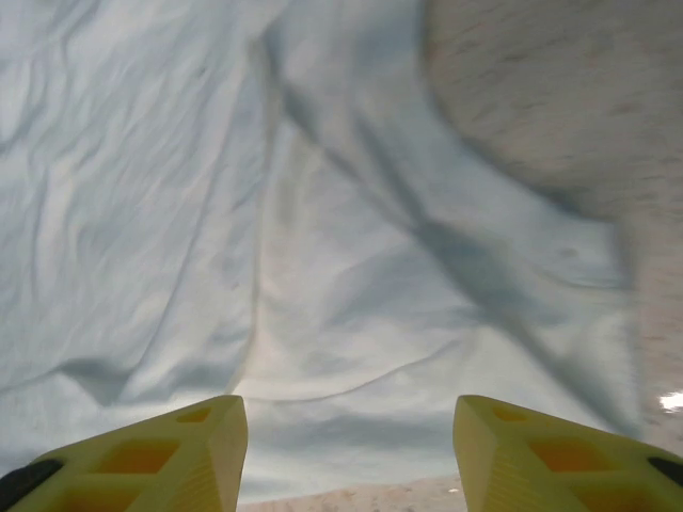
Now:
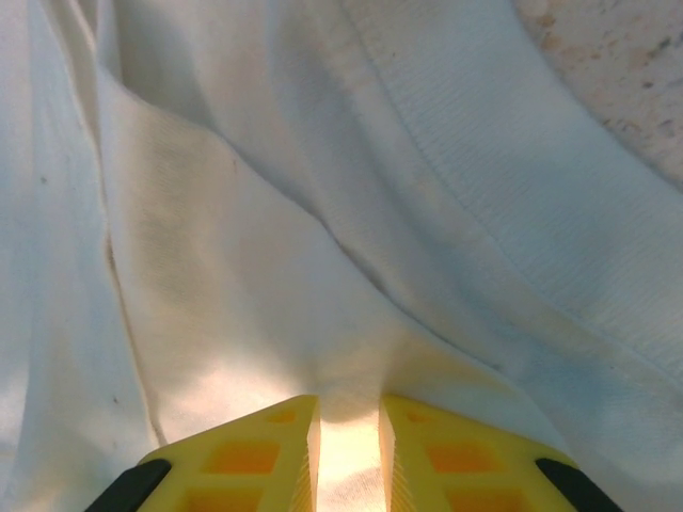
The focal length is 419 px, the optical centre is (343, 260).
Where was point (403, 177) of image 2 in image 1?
[393, 161]
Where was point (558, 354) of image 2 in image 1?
[455, 232]
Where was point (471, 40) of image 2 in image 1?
[418, 110]
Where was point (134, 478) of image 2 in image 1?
on the gripper
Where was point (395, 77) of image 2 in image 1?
[391, 123]
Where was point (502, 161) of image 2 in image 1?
[430, 153]
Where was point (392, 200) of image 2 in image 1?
[388, 171]
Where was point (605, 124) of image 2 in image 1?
[463, 138]
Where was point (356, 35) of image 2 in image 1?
[377, 108]
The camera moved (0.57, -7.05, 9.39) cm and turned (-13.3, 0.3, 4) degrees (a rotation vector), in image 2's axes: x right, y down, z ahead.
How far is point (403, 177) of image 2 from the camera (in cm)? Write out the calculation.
Match in image 1: (393, 161)
Lens distortion: small
Corrected for the turn = (393, 161) rotated by (13.3, -0.3, -4) degrees = (384, 47)
Shift in y = 47 − 177 = -130 px
Pixels from centre = 47 − 260 = -213 px
Depth = (focal length × move down − pixels from centre × move ahead) ÷ shift = (419 × (-7.05) − (-213) × 9.39) ÷ (-130) = (-2953.95 − (-2000.07)) ÷ (-130) = -953.88 ÷ (-130) = 7.3 cm
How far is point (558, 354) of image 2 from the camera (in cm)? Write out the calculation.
Match in image 1: (455, 232)
Lens distortion: small
Corrected for the turn = (455, 232) rotated by (13.3, -0.3, -4) degrees = (452, 123)
Shift in y = 123 − 354 = -231 px
Pixels from centre = 123 − 260 = -137 px
Depth = (focal length × move down − pixels from centre × move ahead) ÷ shift = (419 × (-7.05) − (-137) × 9.39) ÷ (-231) = (-2953.95 − (-1286.43)) ÷ (-231) = -1667.52 ÷ (-231) = 7.2 cm
